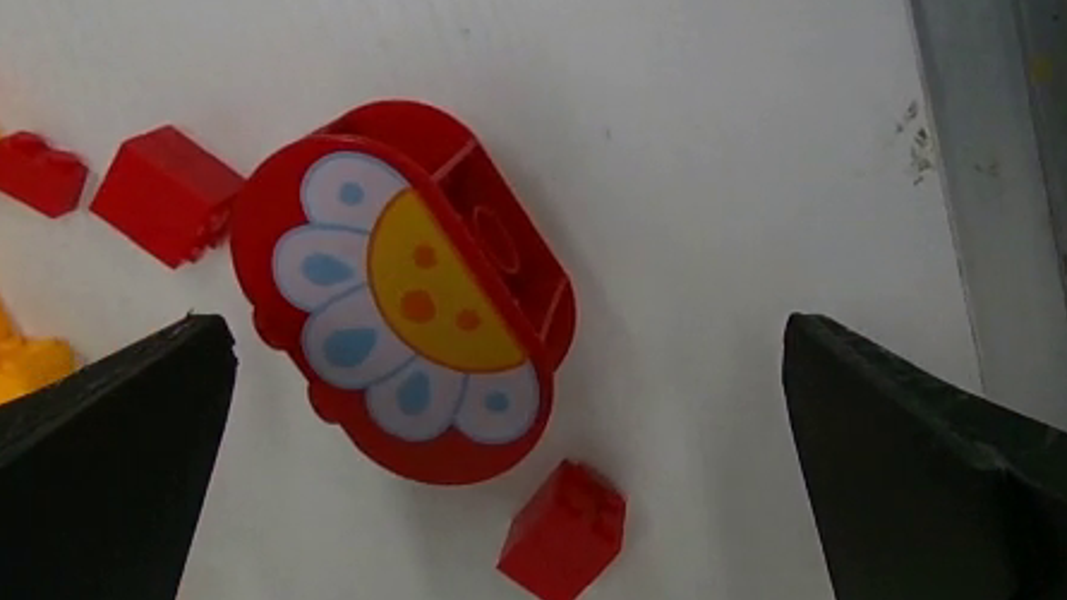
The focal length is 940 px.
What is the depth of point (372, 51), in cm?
16.7
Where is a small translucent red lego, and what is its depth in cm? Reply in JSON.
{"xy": [32, 171], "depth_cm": 17.7}
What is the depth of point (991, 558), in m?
0.082
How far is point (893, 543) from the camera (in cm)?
10.5
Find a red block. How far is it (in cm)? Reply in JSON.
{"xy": [569, 531], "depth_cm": 17.3}
